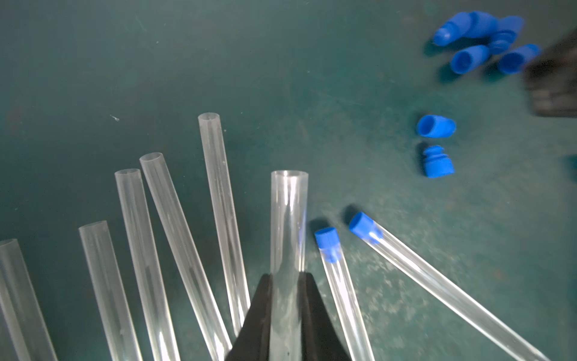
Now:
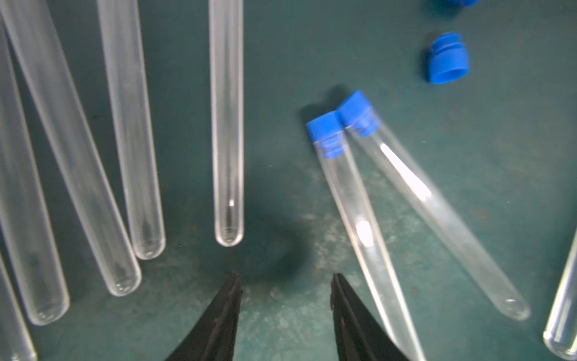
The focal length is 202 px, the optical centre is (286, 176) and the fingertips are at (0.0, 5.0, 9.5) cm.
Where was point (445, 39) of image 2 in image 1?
[433, 151]
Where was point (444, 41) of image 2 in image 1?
[433, 153]
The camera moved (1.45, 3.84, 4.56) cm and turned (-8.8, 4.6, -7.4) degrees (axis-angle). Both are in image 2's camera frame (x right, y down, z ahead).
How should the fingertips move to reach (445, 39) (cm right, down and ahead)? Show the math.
Match in image 1: (433, 151)
Lens distortion: small
Corrected for the turn = (433, 151) rotated by (8.8, -4.6, 7.4) degrees = (416, 139)
Shift in y = 139 - 39 = 100 px
Pixels from centre = 139 - 176 = -37 px
Depth = (focal length * move down - pixels from centre * move ahead) / shift = (202 * 3.84 - (-37) * 4.56) / 100 = (775.68 - (-168.72)) / 100 = 944.4 / 100 = 9.4 cm
Right of the camera ≈ 7.5 cm
Down from the camera ≈ -6.0 cm
From the fingertips = (right, down, depth) - fingertips = (7.5, -6.0, 9.4) - (0.0, 5.0, 9.5) = (7.5, -11.0, -0.1) cm
If I closed now, would that point be between the fingertips? no
